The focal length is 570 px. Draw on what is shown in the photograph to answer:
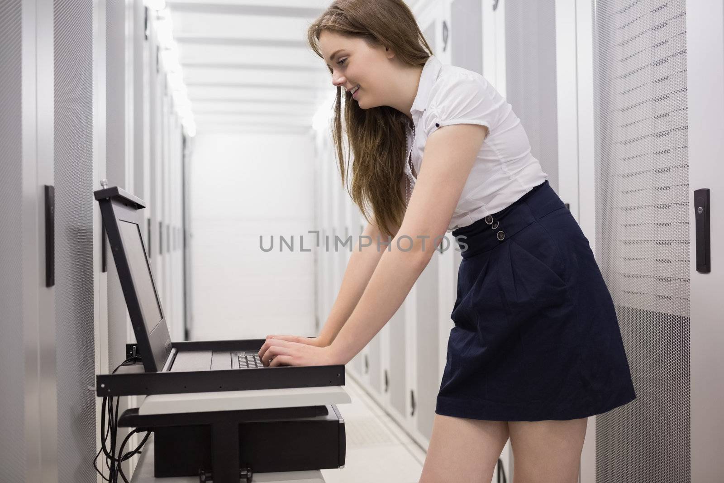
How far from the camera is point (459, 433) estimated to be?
1140 millimetres

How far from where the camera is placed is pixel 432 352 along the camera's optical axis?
297 cm

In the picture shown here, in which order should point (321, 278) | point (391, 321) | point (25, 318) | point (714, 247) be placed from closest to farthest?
point (25, 318) < point (714, 247) < point (391, 321) < point (321, 278)

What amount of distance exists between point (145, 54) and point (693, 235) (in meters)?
2.60

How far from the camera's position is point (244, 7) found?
11.9 feet

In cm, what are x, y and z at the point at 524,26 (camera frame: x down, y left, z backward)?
(-79, -59, -208)

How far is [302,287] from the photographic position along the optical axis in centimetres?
781

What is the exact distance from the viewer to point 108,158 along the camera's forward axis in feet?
5.89

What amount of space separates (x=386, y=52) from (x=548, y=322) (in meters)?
0.64

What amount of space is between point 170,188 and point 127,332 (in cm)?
280

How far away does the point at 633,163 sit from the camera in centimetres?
154

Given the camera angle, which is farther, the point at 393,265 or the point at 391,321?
the point at 391,321

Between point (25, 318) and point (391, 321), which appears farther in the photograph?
point (391, 321)

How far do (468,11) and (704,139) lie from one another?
1.53m

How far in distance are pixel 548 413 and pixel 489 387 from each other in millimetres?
118

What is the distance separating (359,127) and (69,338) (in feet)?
2.68

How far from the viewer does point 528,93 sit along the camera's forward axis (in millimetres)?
2086

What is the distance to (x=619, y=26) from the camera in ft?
5.16

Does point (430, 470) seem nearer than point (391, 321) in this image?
Yes

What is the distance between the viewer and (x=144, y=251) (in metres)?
1.44

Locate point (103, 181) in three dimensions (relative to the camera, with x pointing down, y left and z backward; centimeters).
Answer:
(-14, 59, -131)

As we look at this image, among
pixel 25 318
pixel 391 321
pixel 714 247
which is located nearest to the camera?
pixel 25 318

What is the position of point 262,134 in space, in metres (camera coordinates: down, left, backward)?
(-1.49, 1.38, -7.89)
